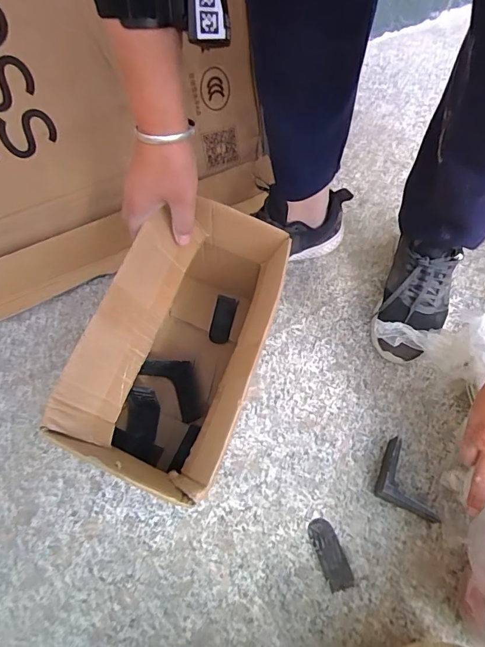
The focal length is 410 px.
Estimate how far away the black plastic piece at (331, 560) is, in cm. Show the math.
Endpoints: (317, 518), (343, 590)
True span ≈ 9.1 cm
Span in the image = sqrt((343 - 317)^2 + (590 - 518)^2) = 77 px
Distance = focal length * true span / span in the image = 410 * 9.1 / 77 = 48.5 cm
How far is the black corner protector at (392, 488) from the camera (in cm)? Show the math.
Endpoints: (391, 438), (434, 523)
True span ≈ 12.0 cm
Span in the image = sqrt((434 - 391)^2 + (523 - 438)^2) = 95 px
Distance = focal length * true span / span in the image = 410 * 12.0 / 95 = 51.8 cm
